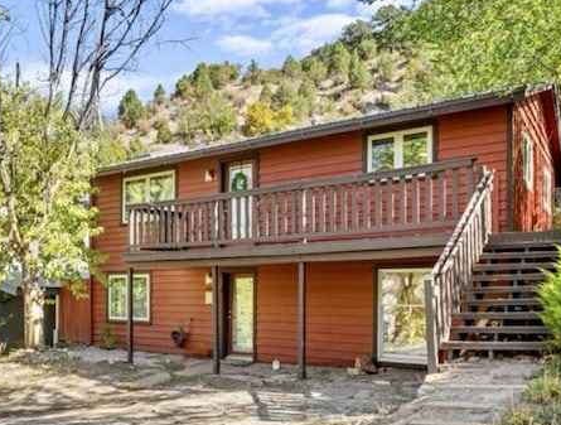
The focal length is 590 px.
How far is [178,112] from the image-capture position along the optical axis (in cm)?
6326

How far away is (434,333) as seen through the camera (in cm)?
679

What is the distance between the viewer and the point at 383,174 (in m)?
9.04

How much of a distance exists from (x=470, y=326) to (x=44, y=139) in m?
10.9

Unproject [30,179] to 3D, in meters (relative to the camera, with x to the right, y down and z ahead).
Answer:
(-5.92, -0.77, 13.90)

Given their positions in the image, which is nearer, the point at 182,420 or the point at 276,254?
the point at 182,420

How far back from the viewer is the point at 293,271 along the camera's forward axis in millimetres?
12030

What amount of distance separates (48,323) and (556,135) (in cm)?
1535

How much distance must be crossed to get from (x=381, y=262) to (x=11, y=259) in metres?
8.78

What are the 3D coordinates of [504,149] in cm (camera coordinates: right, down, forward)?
(374, -105, 993)

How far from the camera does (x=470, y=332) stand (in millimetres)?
7303

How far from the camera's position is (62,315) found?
55.8 ft

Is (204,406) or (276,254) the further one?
(276,254)

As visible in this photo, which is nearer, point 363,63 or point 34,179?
point 34,179

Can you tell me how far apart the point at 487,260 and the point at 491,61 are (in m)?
5.52

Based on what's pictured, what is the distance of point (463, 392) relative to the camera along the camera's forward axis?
5914 mm

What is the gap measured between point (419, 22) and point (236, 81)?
5789 centimetres

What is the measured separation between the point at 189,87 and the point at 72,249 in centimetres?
5631

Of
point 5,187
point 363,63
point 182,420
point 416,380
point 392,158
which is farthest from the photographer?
point 363,63

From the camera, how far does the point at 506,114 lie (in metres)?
9.94

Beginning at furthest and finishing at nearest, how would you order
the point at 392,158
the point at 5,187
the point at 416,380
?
the point at 5,187 > the point at 392,158 > the point at 416,380

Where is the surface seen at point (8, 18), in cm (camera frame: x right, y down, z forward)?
(-561, -399, 1221)

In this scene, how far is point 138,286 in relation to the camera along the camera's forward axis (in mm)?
14912
